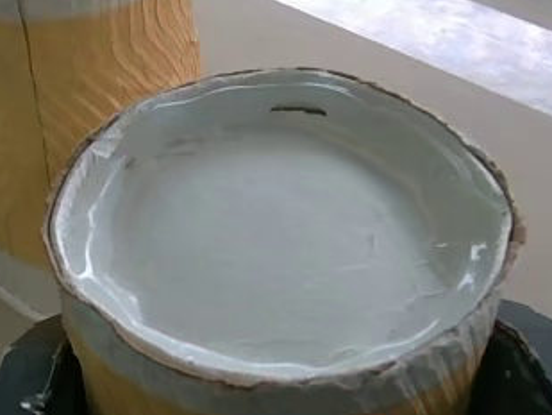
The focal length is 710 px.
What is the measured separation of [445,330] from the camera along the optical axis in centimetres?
7.0

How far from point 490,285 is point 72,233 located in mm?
46

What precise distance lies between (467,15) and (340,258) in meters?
0.247

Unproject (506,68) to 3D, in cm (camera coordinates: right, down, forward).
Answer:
(8.5, -5.1, 27.3)

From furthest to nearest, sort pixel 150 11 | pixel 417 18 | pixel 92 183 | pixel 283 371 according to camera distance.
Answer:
1. pixel 417 18
2. pixel 150 11
3. pixel 92 183
4. pixel 283 371

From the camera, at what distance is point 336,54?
0.891 feet

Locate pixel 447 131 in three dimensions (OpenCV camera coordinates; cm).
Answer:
(2.1, -0.9, 9.2)

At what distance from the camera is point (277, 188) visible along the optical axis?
90 millimetres

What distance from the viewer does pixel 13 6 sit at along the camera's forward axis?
0.125 meters

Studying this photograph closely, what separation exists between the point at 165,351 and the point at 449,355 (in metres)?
0.028

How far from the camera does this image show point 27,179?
0.147 metres

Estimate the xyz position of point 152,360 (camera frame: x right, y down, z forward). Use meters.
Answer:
(-0.012, 0.014, 0.065)

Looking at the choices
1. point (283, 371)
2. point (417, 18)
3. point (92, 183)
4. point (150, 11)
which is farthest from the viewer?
point (417, 18)

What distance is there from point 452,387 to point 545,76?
223 mm

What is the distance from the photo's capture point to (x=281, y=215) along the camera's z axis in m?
0.086

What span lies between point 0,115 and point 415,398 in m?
0.105

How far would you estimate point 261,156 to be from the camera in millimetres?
94

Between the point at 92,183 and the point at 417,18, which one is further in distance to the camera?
the point at 417,18

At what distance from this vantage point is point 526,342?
0.263 feet

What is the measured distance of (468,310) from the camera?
72 mm

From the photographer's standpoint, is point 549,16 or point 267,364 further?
point 549,16

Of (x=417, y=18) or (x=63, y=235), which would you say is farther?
(x=417, y=18)

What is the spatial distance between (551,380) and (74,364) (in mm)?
52
